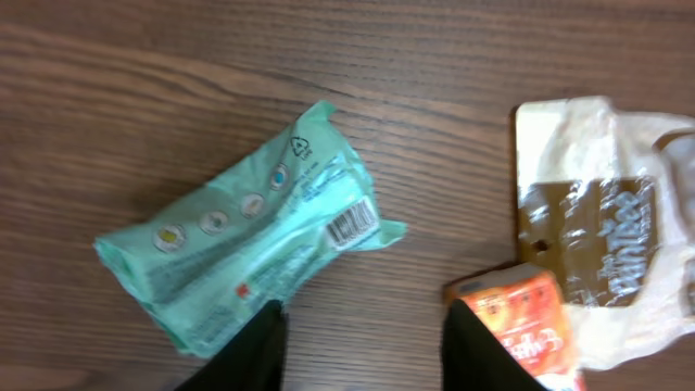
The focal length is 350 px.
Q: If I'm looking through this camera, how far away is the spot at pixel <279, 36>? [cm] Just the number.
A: 17.7
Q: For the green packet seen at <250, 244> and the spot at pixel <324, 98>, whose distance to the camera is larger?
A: spot at pixel <324, 98>
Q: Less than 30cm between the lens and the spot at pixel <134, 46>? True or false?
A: true
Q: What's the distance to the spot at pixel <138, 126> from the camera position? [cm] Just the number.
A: 17.1
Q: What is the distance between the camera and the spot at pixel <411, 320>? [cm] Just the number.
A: 19.9
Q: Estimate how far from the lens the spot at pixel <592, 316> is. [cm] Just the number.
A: 19.9
